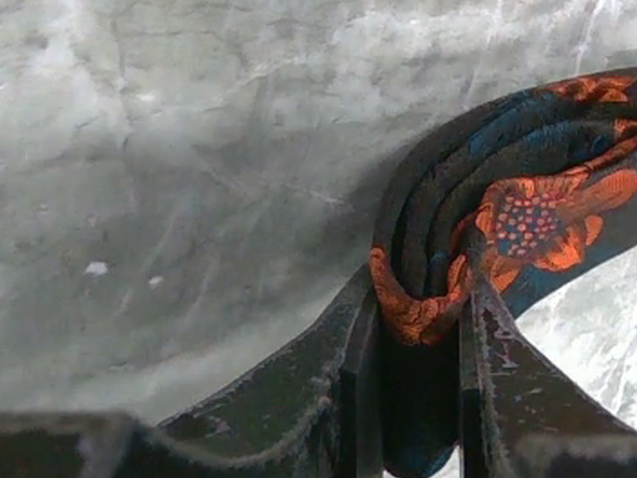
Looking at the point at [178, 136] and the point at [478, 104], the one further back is the point at [478, 104].
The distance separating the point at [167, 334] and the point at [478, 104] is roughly 8.2 centimetres.
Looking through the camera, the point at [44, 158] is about 14.2 centimetres away.
